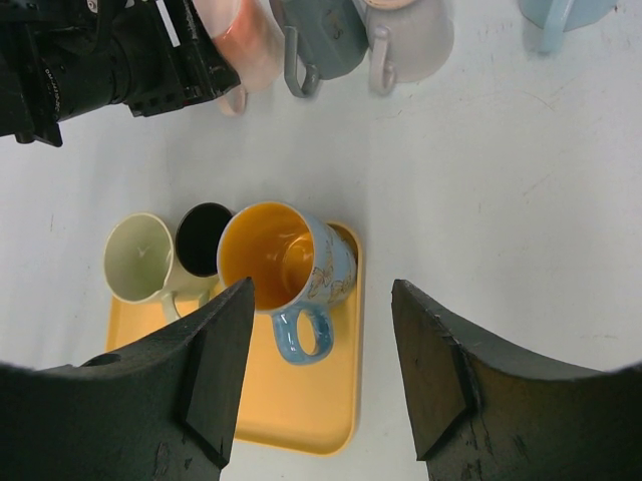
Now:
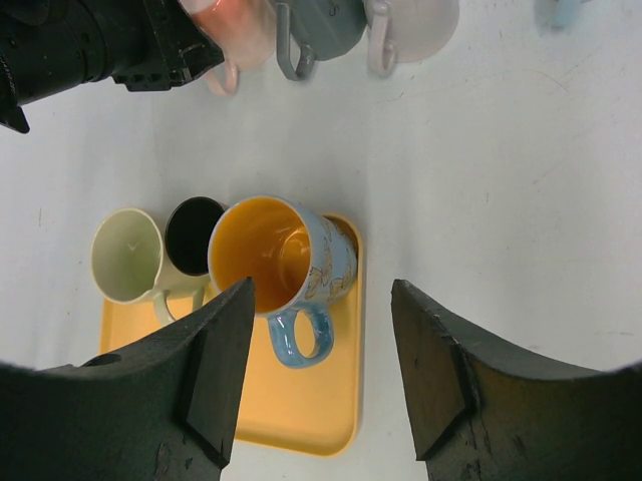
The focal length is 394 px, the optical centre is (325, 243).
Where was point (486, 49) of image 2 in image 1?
[478, 71]
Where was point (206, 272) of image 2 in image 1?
[214, 272]
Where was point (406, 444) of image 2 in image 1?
[404, 444]
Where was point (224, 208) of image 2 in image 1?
[232, 214]
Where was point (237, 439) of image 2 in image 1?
[236, 438]
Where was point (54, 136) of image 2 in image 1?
[69, 147]
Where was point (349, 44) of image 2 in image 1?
[352, 65]
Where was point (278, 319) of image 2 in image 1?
[282, 316]
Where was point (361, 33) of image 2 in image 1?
[363, 55]
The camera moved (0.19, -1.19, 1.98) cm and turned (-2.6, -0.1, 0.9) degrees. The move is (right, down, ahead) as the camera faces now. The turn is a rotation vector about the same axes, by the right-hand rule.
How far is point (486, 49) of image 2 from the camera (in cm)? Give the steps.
In image 1: (478, 71)
Lens distortion: small
Corrected for the turn = (478, 71) rotated by (2.6, 0.1, -0.9) degrees = (479, 47)
Parallax in x = 479 - 486 = -7 px, too small to triangulate
Estimated depth: about 35.3 cm
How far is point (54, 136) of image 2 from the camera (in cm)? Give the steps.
In image 1: (69, 147)
Lens distortion: small
Corrected for the turn = (69, 147) rotated by (2.6, 0.1, -0.9) degrees = (65, 132)
Parallax in x = 65 - 54 = 11 px
Pixels from centre = 65 - 325 = -260 px
Depth = (focal length * move right - pixels from centre * move ahead) / parallax = (394 * 0.19 - (-260) * 1.98) / 11 = (74.86 - (-514.8)) / 11 = 589.66 / 11 = 53.6 cm
